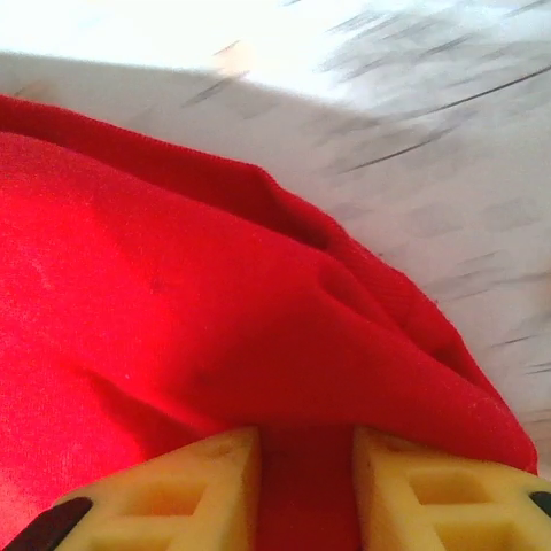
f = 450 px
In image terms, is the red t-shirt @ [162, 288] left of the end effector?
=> Yes.
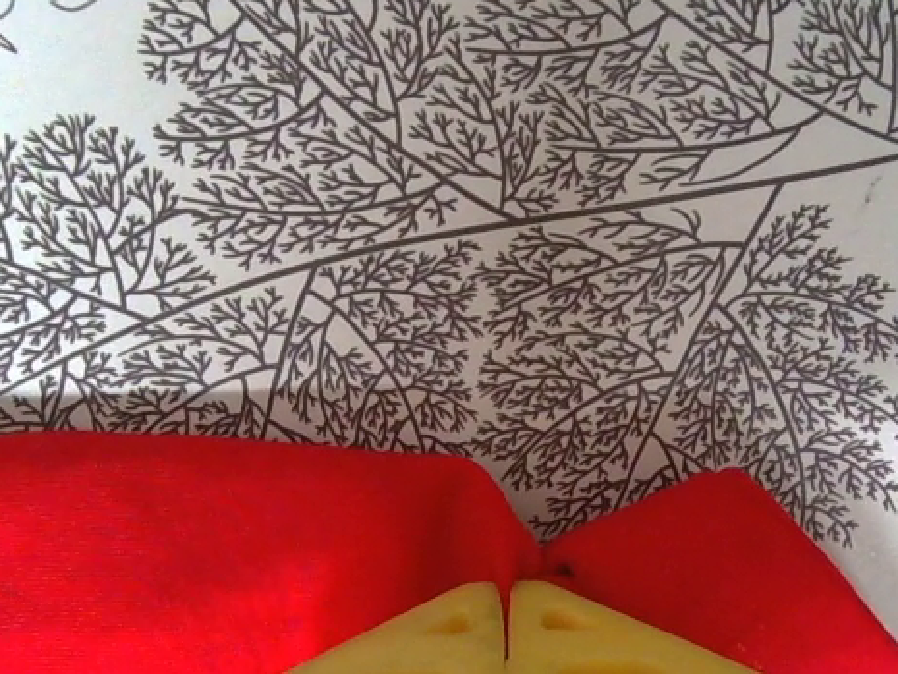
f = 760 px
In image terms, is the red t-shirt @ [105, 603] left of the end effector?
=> Yes.
